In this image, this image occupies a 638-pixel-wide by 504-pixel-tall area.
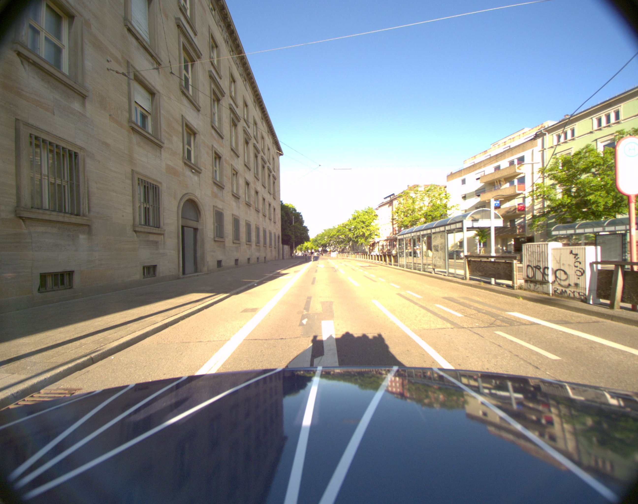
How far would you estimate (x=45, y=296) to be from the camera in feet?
20.3

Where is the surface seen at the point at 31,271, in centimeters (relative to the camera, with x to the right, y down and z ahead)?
(-742, 44, 576)

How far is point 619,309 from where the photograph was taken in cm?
461

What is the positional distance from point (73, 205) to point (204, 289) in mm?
4858

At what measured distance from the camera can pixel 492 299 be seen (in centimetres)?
706

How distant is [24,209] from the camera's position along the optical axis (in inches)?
221

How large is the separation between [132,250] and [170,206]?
3.19 meters

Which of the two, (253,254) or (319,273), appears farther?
(253,254)

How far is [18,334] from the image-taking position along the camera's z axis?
176 inches

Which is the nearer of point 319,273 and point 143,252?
point 143,252

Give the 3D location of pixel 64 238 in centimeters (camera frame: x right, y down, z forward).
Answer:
(-742, -47, 650)

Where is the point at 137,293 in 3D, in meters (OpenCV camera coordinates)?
(-6.94, 1.48, 8.51)

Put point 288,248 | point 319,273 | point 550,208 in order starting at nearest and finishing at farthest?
1. point 319,273
2. point 550,208
3. point 288,248

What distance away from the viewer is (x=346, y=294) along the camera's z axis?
8.71 meters

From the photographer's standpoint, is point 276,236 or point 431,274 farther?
point 276,236

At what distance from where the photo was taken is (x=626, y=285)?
4580 mm

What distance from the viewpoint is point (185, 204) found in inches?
503

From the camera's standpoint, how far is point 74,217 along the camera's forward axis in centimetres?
679

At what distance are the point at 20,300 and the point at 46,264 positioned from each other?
40.6 inches

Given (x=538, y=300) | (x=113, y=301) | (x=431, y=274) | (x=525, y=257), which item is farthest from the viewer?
(x=431, y=274)

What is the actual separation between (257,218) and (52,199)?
19.9 m

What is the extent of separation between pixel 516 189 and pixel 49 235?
137ft

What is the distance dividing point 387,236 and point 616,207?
152ft
